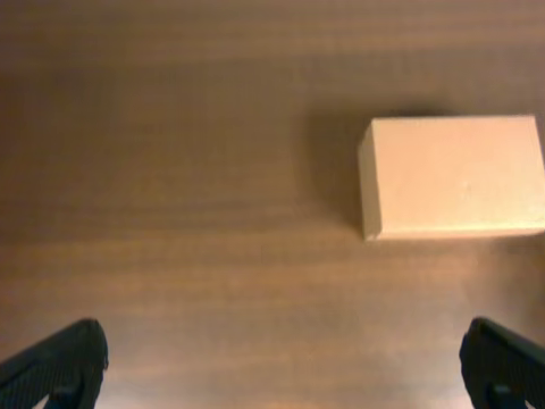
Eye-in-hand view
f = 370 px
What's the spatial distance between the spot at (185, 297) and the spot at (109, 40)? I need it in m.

That's roughly 0.422 m.

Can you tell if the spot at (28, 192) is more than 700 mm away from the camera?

Nope.

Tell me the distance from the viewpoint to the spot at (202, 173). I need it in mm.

The depth is 536 mm.

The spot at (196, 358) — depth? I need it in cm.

It's 47.8 cm away.

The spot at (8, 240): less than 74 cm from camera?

Yep.

